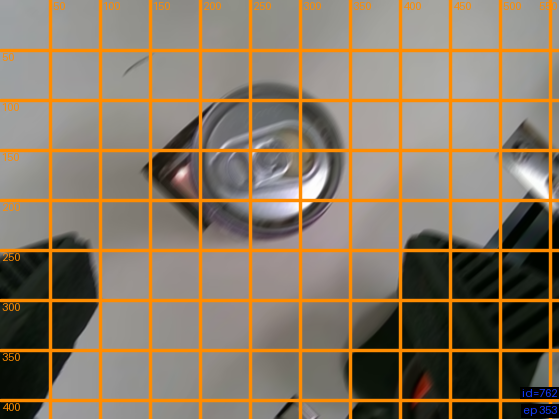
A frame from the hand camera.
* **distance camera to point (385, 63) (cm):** 33
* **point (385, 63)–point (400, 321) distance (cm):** 19
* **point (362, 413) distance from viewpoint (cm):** 30
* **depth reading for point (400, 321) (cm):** 30
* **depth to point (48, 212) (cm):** 28
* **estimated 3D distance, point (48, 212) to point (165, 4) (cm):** 17
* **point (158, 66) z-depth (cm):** 30
